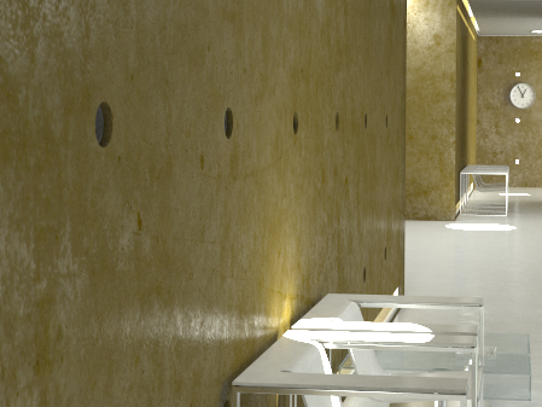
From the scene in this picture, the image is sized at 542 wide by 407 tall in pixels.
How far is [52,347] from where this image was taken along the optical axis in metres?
2.15

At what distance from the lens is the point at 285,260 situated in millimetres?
4178

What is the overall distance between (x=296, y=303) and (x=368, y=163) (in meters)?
2.15

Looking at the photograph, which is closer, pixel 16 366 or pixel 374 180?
pixel 16 366

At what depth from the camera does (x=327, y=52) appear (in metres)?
4.96

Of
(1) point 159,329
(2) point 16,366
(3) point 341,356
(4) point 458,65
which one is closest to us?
(2) point 16,366

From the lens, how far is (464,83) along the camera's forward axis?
17430 mm

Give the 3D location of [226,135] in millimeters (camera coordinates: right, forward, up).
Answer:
(-137, 3364, 211)

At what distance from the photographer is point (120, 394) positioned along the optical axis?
8.23ft

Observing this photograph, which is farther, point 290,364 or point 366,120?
point 366,120

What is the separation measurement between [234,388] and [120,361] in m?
0.89

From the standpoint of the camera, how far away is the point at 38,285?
2076 millimetres

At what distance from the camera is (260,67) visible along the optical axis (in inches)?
146

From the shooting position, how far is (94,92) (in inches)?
90.5

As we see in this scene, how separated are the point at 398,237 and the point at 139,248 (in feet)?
18.5

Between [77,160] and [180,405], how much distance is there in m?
0.96

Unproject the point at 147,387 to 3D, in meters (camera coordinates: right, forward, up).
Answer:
(-0.29, 2.69, -0.44)

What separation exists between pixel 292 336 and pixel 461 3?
13218 mm

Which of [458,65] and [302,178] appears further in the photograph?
[458,65]

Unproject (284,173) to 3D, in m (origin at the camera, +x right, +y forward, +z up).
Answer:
(0.05, 4.12, 0.12)

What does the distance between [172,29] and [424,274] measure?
7576 millimetres

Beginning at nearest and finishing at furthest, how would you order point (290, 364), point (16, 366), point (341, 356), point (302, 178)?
point (16, 366)
point (290, 364)
point (302, 178)
point (341, 356)

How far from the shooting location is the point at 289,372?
11.3ft
